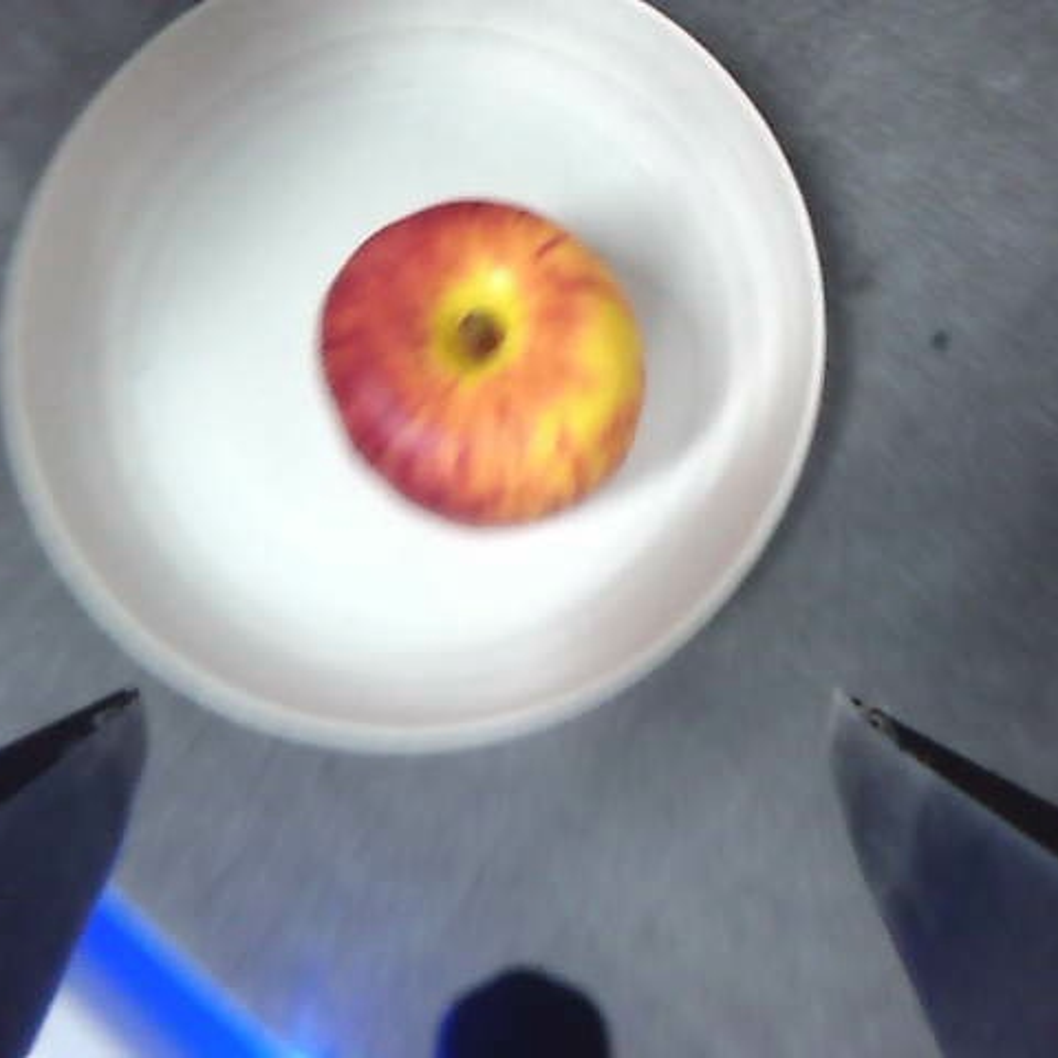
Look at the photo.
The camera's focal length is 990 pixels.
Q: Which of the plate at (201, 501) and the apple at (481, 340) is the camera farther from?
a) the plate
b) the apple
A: a
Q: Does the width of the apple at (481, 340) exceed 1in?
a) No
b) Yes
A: b
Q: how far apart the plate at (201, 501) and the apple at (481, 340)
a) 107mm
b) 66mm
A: a
